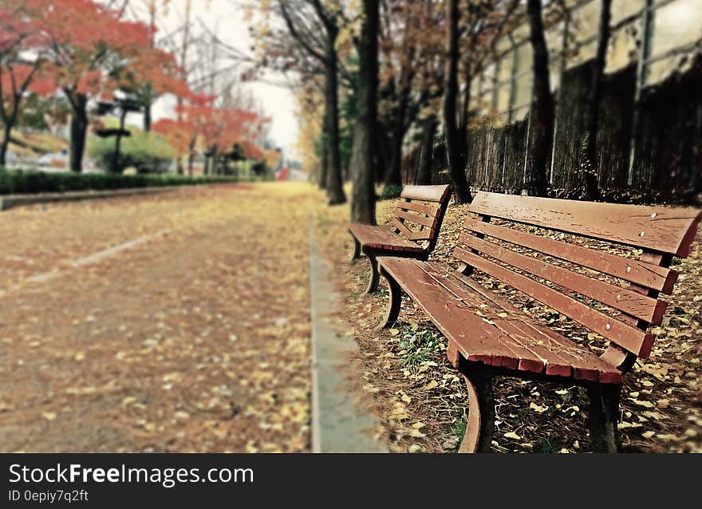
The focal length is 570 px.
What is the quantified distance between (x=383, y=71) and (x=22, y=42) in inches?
470

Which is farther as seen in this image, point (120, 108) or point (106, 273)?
point (106, 273)

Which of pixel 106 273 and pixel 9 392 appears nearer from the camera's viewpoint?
pixel 9 392

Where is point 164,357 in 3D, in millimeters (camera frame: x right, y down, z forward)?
(-3052, 1693, 9336)

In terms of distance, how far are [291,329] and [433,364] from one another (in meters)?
10.3

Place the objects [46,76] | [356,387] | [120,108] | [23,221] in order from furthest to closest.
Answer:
[23,221] → [46,76] → [120,108] → [356,387]

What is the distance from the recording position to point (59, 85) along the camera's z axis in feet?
43.5

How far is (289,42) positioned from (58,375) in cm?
819

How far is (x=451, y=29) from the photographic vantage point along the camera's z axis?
711 mm

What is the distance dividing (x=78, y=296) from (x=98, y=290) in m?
0.48

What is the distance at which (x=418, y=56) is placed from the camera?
1.11m

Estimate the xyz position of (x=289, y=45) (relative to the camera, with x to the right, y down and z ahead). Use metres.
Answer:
(-0.21, -0.72, 1.97)

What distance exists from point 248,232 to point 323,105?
62.4 ft

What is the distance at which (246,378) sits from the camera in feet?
29.2

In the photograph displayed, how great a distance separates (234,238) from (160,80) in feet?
53.4

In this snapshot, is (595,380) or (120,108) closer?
(595,380)

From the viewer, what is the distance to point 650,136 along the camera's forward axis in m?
0.34

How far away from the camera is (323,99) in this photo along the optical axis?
2746mm

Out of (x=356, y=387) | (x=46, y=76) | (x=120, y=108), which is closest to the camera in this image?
(x=356, y=387)

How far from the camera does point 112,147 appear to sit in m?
37.2

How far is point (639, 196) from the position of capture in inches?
14.9

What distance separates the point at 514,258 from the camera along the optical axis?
575 mm

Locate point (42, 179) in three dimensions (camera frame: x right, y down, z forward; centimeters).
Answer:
(-1152, -279, 2130)
